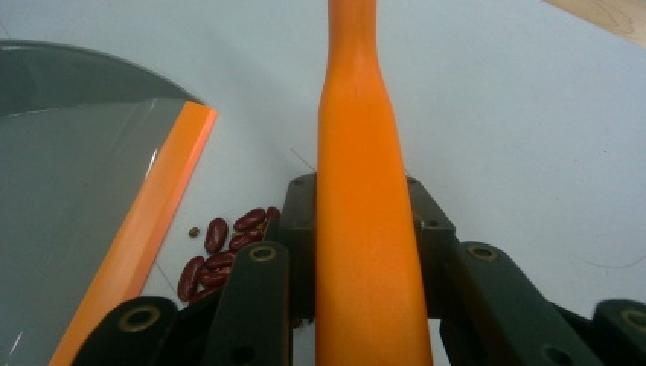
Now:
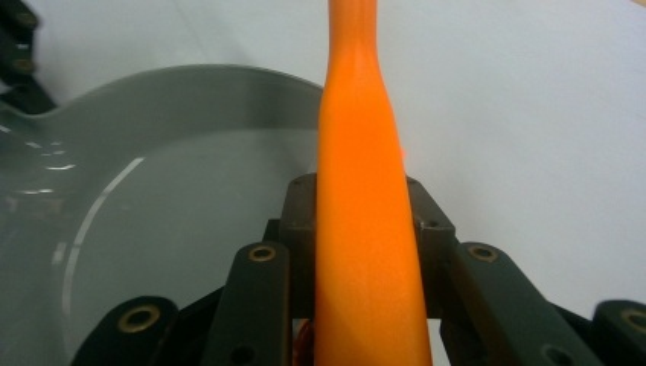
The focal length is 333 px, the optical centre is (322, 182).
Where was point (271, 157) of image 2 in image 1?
[72, 137]
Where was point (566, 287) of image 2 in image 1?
hidden
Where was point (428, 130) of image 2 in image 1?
[239, 88]
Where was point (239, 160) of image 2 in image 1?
[35, 145]
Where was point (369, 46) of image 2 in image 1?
moved
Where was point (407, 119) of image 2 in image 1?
[218, 81]
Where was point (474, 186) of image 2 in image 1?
[277, 135]
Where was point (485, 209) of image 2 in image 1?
[285, 154]
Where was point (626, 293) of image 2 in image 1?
hidden
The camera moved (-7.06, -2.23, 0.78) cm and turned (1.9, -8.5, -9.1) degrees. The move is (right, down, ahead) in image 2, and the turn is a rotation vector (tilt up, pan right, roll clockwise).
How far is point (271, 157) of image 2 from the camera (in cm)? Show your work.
In image 1: (72, 137)
Lens distortion: small
Corrected for the turn = (72, 137) rotated by (-1.9, 8.5, 9.1) degrees = (151, 120)
Disparity in x = 151 - 271 = -120 px
Pixels from centre = 151 - 322 = -171 px
Depth = (focal length * move right - pixels from centre * move ahead) / disparity = (333 * (-7.06) - (-171) * 0.78) / (-120) = (-2350.98 - (-133.38)) / (-120) = -2217.6 / (-120) = 18.5 cm
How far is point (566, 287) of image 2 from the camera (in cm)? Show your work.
In image 1: hidden, so can't triangulate
Estimated depth ~ 13.9 cm
